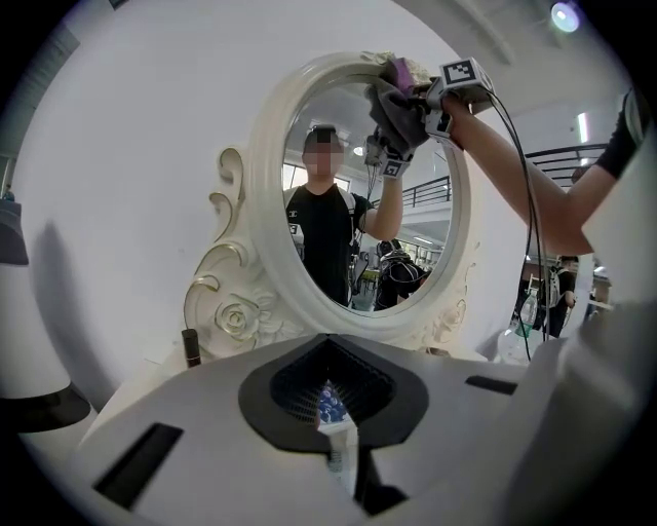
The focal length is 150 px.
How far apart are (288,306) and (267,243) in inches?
3.72

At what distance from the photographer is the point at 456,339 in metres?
0.365

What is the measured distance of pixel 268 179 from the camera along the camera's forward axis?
0.177 metres

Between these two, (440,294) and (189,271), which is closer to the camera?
(189,271)

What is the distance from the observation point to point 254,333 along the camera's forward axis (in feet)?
0.625

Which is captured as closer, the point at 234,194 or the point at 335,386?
the point at 335,386

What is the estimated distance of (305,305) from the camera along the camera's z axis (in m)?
0.212

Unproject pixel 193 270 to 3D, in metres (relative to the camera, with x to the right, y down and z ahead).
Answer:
(-0.184, 0.013, 0.172)

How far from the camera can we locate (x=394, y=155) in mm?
292

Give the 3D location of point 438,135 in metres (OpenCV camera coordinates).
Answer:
(0.191, -0.217, 0.188)

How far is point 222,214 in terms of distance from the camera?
0.573ft

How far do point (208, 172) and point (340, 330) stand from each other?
297 mm

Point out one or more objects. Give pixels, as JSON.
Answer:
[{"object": "mirror", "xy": [359, 185]}, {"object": "small dark tube", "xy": [189, 347]}]

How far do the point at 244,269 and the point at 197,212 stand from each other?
0.332ft

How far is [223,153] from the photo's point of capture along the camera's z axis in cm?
15.4

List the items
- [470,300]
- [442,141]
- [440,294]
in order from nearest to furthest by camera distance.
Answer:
[442,141]
[440,294]
[470,300]

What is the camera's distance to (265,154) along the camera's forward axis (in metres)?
0.170

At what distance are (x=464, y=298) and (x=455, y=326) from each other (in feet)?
0.275
